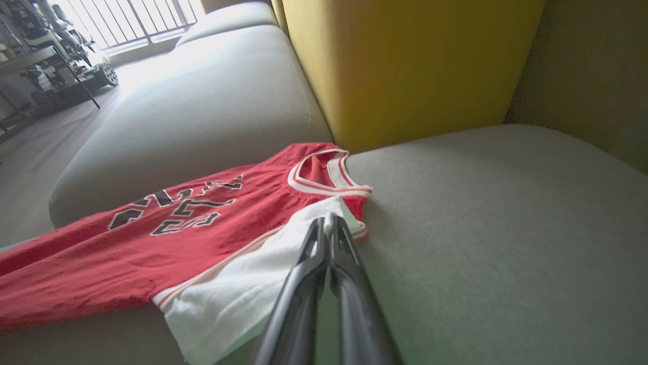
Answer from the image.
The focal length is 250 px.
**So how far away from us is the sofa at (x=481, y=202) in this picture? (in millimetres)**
241 mm.

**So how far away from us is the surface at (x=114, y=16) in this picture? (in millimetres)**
2641 mm.

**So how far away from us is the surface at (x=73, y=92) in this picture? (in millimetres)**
2049 mm.

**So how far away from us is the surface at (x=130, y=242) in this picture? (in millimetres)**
238 mm.

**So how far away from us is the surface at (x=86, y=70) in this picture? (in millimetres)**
2082 mm.

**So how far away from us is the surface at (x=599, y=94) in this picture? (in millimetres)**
300 mm.

